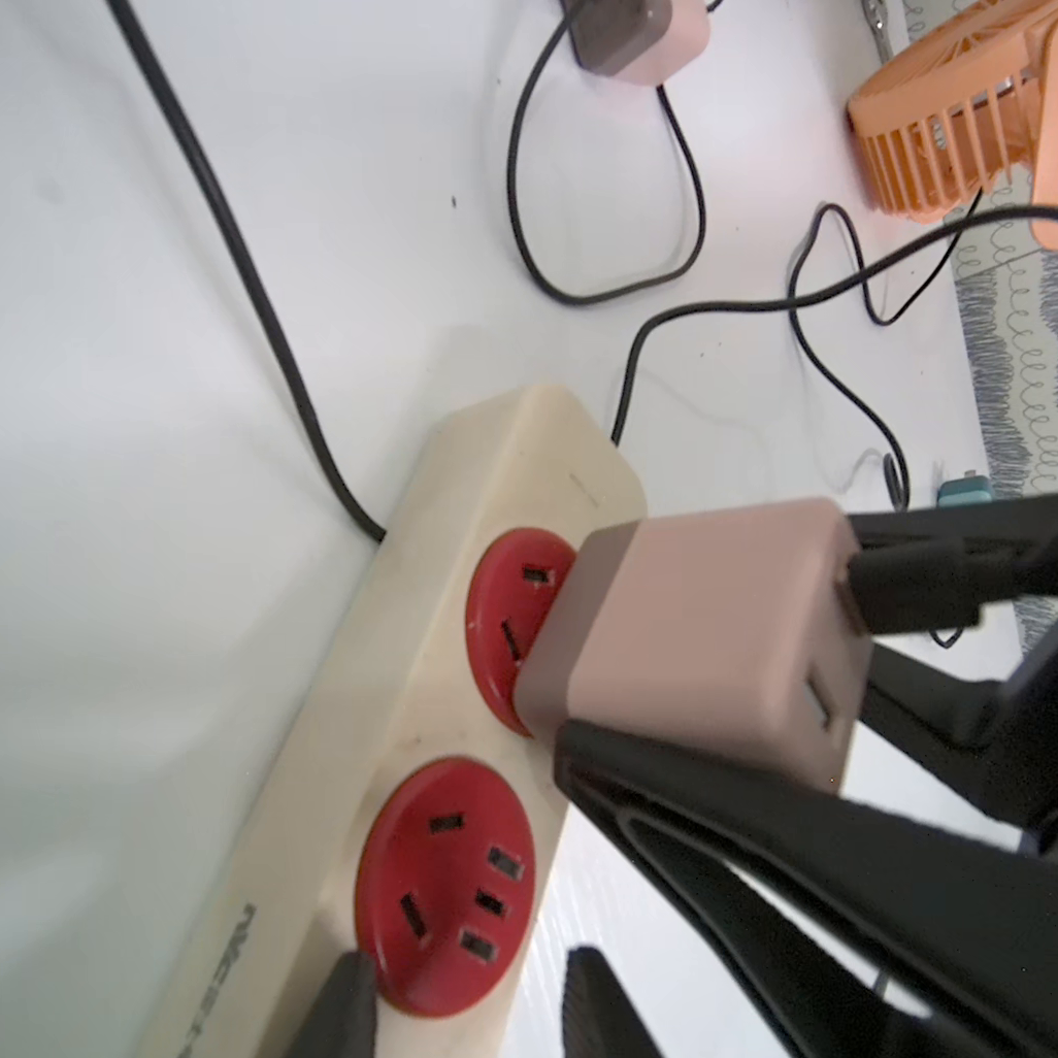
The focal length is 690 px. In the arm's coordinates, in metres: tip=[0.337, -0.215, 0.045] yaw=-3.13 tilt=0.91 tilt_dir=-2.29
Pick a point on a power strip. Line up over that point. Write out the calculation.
Power strip: pixel (521, 466)
Going straight down, the gripper lands at: (436, 971)
Error right in the picture: about 0.020 m
Error up in the picture: about 0.076 m
Picture right, in the arm's axes = (cos(yaw), sin(yaw)) = (cos(-3.13), sin(-3.13)) = (-1.000, -0.012)
Picture up, in the arm's axes = (-sin(yaw), cos(yaw)) = (0.012, -1.000)
Move = error right * picture right + error up * picture up = 0.020 * (-1.000, -0.012) + 0.076 * (0.012, -1.000) = (-0.019, -0.076) m
New position = tip + move = (0.337, -0.215) + (-0.019, -0.076) = (0.318, -0.291) m
Distance to move = sqrt((-0.019)^2 + (-0.076)^2) = 0.078 m
Lined up before the move (within 0.02 m)? 0.078 >= 0.02, so no
